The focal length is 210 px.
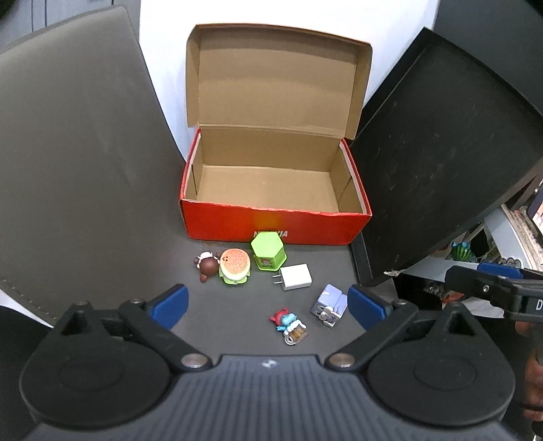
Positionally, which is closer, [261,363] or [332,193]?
[261,363]

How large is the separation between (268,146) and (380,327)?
428 mm

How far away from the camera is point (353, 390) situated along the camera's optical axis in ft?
0.123

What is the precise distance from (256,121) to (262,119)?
0.013 metres

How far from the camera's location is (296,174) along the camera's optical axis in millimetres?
489

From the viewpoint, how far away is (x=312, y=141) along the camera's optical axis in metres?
0.427

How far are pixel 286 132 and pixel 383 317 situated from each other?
0.408m

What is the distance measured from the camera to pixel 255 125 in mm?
392

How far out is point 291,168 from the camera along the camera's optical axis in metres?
0.492

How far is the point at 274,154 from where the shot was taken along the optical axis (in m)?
0.457

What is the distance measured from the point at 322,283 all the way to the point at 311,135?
0.305 m

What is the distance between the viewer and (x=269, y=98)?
0.353 m

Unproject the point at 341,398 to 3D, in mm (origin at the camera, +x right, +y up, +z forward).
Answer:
(18, -42, 36)

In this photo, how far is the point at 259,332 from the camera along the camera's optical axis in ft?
1.060

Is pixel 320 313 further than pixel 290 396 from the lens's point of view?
Yes

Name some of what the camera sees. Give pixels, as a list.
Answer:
- little red-and-blue figurine (287, 321)
- pale lilac blocky toy (330, 304)
- small brown glossy figurine (207, 266)
- rounded burger toy (234, 266)
- black dusty panel (441, 170)
- cardboard box (275, 219)

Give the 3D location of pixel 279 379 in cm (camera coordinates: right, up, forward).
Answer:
(0.3, -4.0, 4.4)

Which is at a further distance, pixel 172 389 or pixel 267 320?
pixel 267 320
